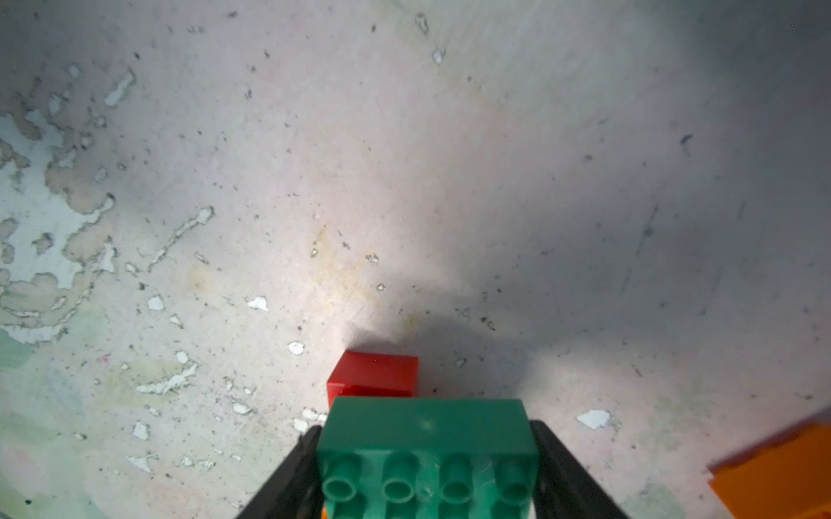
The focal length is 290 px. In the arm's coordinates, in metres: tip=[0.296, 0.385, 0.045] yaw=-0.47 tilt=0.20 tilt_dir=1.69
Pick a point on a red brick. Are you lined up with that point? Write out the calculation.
Red brick: pixel (372, 376)
Spot straight below the gripper: (420, 433)
Offset right in the image ≈ -0.020 m
Offset up in the image ≈ 0.007 m
Image right, in the arm's axes = (cos(yaw), sin(yaw)) = (cos(-0.47), sin(-0.47)) = (0.892, -0.453)
Image up, in the arm's axes = (-sin(yaw), cos(yaw)) = (0.453, 0.892)
Move = offset right × image right + offset up × image up = -0.020 × (0.892, -0.453) + 0.007 × (0.453, 0.892) = (-0.015, 0.015) m
New position = tip + move = (0.296, 0.385) + (-0.015, 0.015) = (0.281, 0.400) m
Length of the move = √((-0.015)² + 0.015²) = 0.021 m
Lined up (within 0.02 m)? 0.021 ≥ 0.02, so no
